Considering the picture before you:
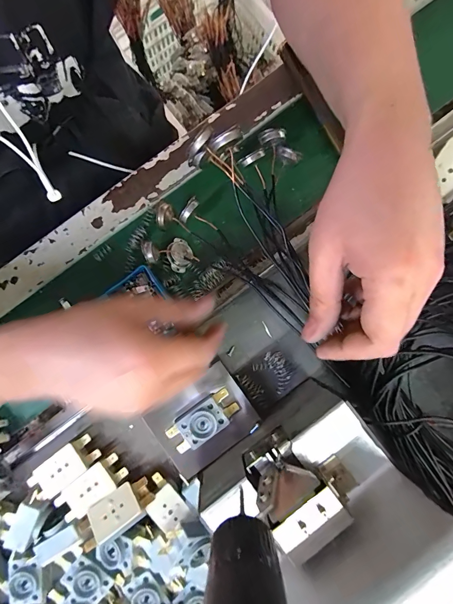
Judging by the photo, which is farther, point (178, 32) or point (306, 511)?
point (178, 32)

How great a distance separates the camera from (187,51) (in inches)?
32.10

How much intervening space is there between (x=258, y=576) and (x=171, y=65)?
3.160 feet

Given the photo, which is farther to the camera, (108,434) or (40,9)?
(108,434)

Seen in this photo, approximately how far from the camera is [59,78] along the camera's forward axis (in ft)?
0.760

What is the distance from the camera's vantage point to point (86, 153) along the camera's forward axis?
1.058ft

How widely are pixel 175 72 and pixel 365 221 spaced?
85.0cm

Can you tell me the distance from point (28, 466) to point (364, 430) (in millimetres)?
288

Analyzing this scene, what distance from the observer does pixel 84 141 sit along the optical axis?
1.034 ft

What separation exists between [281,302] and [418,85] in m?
0.178

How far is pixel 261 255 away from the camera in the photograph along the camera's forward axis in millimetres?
330

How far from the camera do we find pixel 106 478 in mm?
270

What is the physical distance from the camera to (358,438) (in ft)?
0.725

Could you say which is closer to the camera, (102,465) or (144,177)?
(102,465)

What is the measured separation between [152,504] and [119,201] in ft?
0.928

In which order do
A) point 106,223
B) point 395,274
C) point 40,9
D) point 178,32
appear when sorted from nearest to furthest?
point 395,274
point 40,9
point 106,223
point 178,32

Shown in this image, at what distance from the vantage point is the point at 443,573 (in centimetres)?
15.2

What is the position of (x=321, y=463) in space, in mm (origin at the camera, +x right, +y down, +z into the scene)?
(65, 110, 222)

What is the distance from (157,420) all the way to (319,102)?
344 mm

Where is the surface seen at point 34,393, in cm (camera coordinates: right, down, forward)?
(-12.6, 6.0, 21.2)

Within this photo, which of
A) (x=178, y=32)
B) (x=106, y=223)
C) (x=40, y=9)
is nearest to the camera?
(x=40, y=9)

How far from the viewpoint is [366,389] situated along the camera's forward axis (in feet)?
0.889

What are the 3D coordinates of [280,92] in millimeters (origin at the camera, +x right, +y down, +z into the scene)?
(57, -220, 342)
